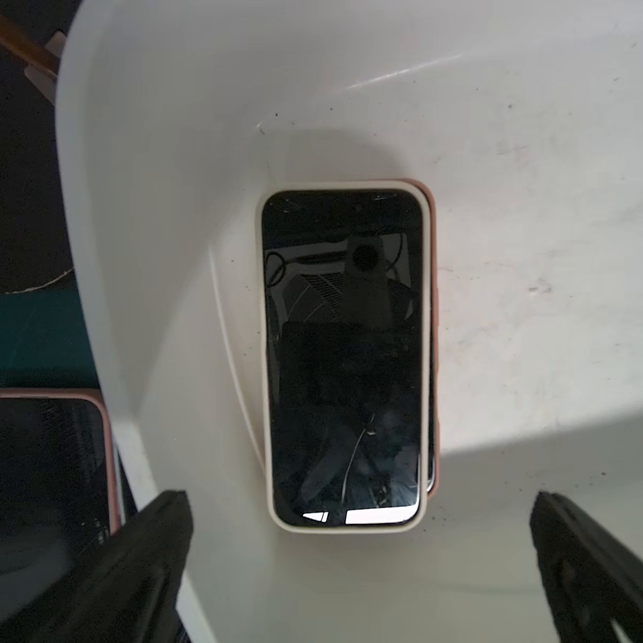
Prompt: hmm, the storage box located at 577,251... left of my hand or right?
A) left
B) right
Response: B

Prompt: Sideways move to line up with the cream-cased phone located at 342,357, please.
Response: 0.8 cm to the left

Prompt: Estimate how much forward motion is left before the fingertips draw even with the cream-cased phone located at 342,357.
A) 7.1 cm
B) 10.7 cm
Response: A

Prompt: How deep is the storage box located at 577,251 relative to the fingertips, in the gripper's pointing direction?
A) 5.6 cm
B) 12.1 cm
Response: B

